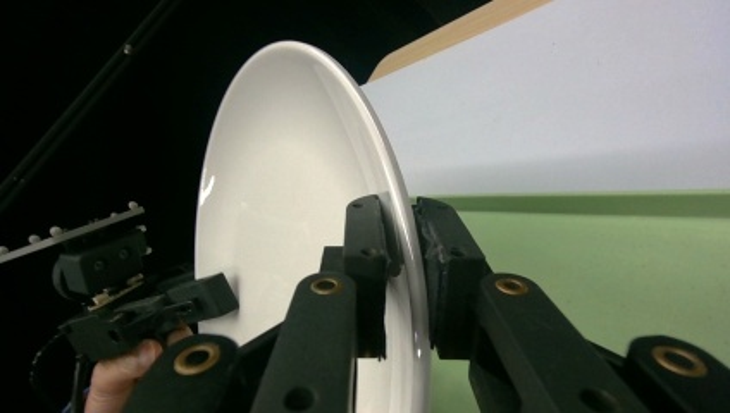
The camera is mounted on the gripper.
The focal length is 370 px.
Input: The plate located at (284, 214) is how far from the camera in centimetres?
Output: Around 19.5 centimetres.
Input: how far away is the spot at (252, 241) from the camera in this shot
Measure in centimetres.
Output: Roughly 21.3 centimetres from the viewpoint.
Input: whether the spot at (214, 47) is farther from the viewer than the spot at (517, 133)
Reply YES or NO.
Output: YES.
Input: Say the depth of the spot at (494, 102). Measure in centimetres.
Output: Around 33.1 centimetres.
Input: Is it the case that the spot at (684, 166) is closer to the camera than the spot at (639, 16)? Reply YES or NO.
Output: YES.
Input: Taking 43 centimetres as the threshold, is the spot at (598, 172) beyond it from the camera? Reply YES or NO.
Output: NO.
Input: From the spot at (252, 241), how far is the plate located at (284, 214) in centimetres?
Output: roughly 3.3 centimetres
